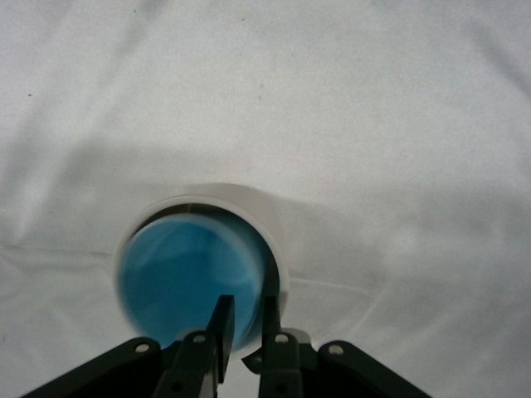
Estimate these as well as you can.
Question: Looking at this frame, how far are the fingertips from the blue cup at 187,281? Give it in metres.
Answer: 0.040 m

